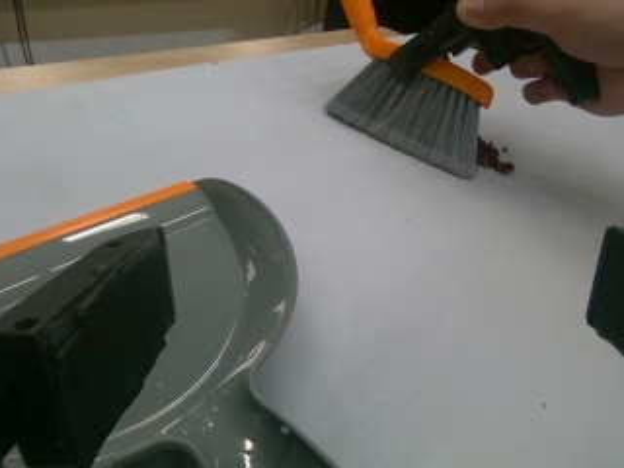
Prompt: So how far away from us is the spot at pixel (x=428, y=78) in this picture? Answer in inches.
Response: roughly 13.3 in

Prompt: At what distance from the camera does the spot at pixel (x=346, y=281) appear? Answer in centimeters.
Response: roughly 22.7 cm

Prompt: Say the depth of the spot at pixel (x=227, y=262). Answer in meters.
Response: roughly 0.227 m

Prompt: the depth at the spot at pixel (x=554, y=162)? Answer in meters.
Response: roughly 0.371 m

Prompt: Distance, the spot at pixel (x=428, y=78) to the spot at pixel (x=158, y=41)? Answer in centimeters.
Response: roughly 141.1 cm

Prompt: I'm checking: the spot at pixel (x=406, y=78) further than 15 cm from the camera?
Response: yes

